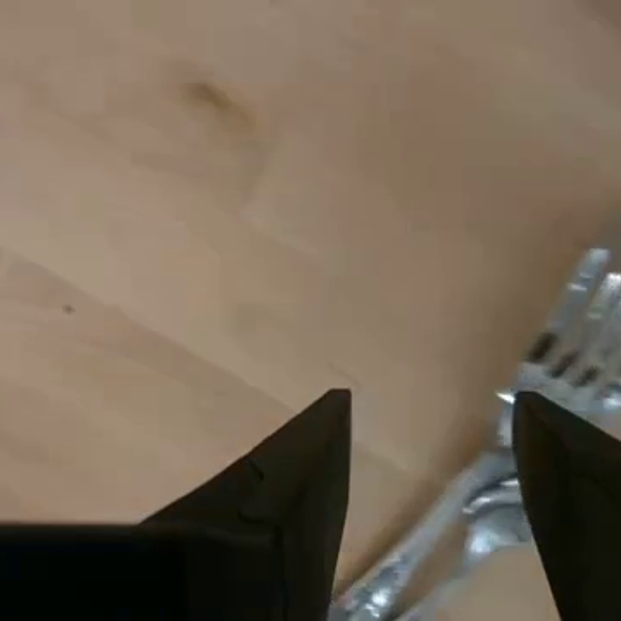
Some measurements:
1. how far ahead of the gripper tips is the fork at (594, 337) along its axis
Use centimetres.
5.4 centimetres
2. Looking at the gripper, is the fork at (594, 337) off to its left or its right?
Right
